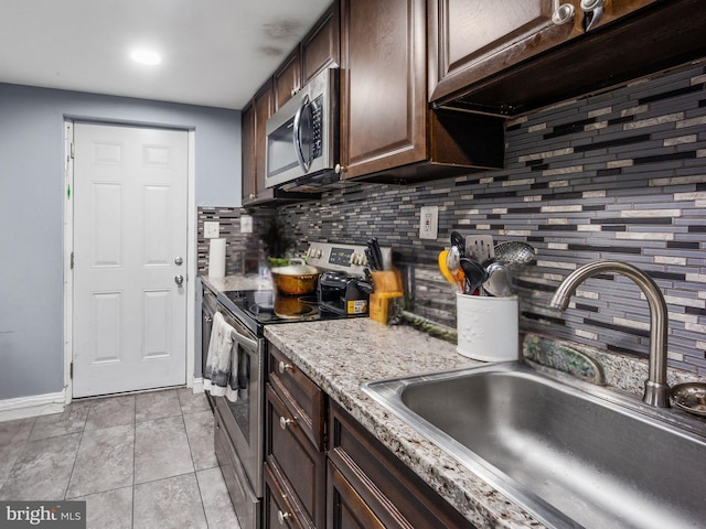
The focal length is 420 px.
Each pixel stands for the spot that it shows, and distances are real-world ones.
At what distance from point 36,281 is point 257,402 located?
7.38ft

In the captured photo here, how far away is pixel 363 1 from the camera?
1.42 metres

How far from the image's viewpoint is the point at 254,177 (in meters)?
2.95

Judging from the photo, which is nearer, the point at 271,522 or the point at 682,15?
the point at 682,15

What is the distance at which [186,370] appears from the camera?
10.8ft

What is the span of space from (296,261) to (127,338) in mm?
1466

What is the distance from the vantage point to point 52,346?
289 cm

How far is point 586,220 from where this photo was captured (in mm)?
1029

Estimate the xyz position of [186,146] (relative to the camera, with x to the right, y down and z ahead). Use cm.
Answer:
(-128, -91, 326)

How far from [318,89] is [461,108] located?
731 mm

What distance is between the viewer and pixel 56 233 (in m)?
2.87

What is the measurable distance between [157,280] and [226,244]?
1.90 ft

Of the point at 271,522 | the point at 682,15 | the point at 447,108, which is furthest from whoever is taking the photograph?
the point at 271,522

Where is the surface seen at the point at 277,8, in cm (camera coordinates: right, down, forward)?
(-32, -109, 179)

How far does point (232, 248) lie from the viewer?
3.36 m

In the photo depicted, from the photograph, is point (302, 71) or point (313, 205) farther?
point (313, 205)

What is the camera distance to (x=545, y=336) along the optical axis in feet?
3.68

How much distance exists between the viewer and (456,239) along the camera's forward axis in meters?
1.26

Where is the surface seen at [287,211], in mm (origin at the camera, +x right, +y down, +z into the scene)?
(-505, -412, 3252)

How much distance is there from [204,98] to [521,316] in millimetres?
2733

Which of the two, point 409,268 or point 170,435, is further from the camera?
point 170,435

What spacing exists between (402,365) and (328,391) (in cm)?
22

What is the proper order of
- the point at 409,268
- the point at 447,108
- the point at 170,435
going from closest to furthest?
1. the point at 447,108
2. the point at 409,268
3. the point at 170,435
